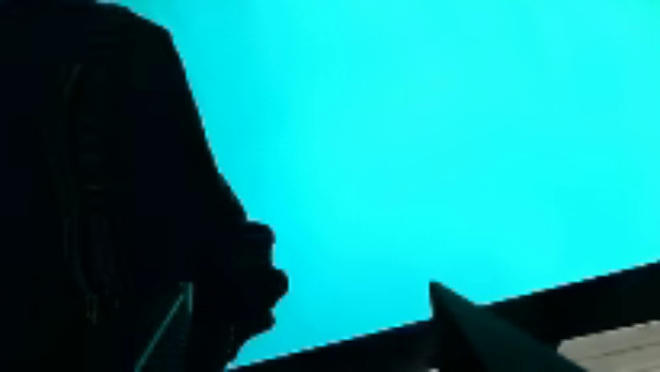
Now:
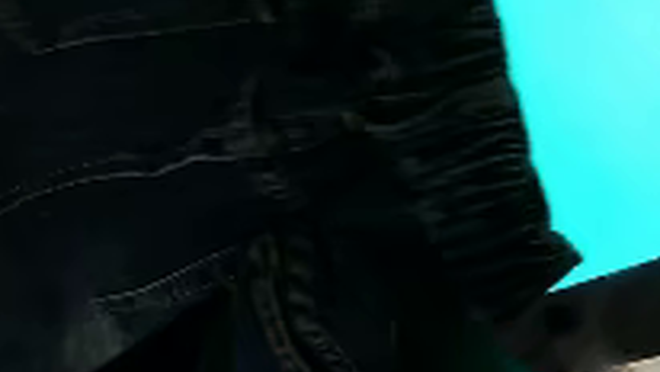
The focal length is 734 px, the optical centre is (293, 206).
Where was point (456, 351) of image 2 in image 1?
on the gripper
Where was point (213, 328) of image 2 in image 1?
on the gripper
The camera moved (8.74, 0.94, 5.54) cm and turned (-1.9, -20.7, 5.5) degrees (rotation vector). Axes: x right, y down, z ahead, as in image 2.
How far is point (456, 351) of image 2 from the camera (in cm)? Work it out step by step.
Same point in image 1: it moves with the camera, so can't triangulate
Depth by eye ≈ 15.1 cm
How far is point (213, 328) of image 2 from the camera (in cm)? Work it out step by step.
Same point in image 1: it moves with the camera, so can't triangulate
Depth by eye ≈ 16.7 cm
